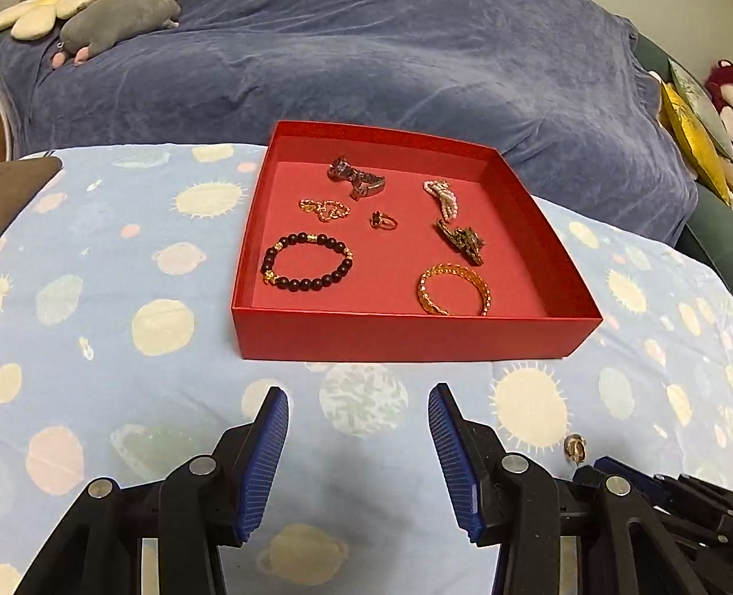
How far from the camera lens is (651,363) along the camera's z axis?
270 millimetres

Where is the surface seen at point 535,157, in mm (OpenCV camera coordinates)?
(413, -344, 767)

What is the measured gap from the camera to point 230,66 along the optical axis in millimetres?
648

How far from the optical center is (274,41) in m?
0.75

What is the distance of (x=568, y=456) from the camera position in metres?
0.20

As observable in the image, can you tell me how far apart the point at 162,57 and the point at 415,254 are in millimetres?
820

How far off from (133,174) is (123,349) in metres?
0.22

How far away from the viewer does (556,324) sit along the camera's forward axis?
0.686ft

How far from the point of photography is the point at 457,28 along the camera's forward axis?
34.38 inches

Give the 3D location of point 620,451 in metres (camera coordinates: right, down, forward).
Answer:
(0.193, 0.115, 0.205)

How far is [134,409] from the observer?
0.17m

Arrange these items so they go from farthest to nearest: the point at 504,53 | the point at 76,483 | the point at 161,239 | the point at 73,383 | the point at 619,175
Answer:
the point at 504,53 > the point at 619,175 > the point at 161,239 > the point at 73,383 > the point at 76,483

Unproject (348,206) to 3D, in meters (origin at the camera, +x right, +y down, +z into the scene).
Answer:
(-0.016, -0.083, 0.323)

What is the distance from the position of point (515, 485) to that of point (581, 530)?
23 millimetres

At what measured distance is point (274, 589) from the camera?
0.13 meters

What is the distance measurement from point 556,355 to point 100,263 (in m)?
0.36

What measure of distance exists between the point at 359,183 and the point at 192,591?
33.8 centimetres

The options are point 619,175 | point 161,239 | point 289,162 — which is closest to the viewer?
point 161,239

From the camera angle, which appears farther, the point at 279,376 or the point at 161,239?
the point at 161,239

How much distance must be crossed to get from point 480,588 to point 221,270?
0.27 m

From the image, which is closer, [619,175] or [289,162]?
[289,162]

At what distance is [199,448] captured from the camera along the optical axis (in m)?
0.17

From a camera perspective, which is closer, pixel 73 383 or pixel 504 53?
pixel 73 383
